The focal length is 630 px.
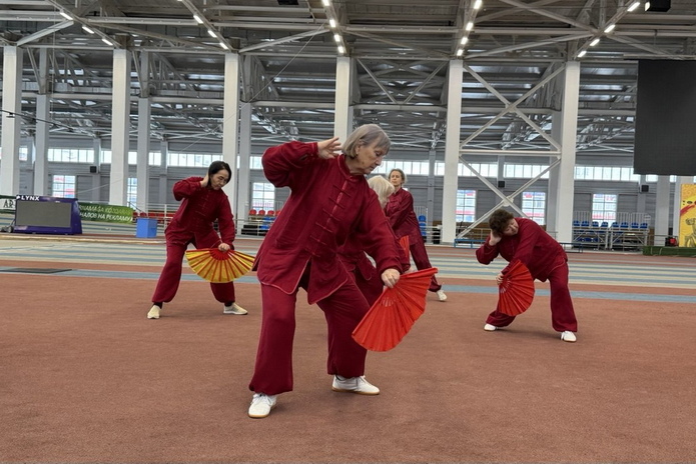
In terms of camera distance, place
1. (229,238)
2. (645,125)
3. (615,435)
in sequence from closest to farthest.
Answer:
(615,435)
(229,238)
(645,125)

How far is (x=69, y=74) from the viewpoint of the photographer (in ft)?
114

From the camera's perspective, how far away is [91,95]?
3391 centimetres

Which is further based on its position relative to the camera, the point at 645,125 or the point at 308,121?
the point at 308,121

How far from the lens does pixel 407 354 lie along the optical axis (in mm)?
5551

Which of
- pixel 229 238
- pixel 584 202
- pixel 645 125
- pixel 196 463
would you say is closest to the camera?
pixel 196 463

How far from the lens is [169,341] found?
573 cm

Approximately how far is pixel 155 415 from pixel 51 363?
1614 millimetres

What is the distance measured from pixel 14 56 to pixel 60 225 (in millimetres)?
9628

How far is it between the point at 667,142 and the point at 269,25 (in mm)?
15718

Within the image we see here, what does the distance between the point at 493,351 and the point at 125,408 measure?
335cm

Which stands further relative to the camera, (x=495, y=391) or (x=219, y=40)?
(x=219, y=40)

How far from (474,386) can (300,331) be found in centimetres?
243

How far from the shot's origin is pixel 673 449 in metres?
3.24

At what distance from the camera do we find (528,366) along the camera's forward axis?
5.18m

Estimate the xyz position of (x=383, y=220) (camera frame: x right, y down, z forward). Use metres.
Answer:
(0.22, -0.07, 4.01)

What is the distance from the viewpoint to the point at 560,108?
29156 millimetres

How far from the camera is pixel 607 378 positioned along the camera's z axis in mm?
4812

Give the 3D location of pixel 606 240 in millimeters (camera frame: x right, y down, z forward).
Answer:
(12895, 425, 31312)

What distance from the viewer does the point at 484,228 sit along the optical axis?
33.1m

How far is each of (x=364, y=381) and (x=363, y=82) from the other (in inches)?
1231

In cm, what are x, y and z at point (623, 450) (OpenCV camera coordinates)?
(141, 112, 321)
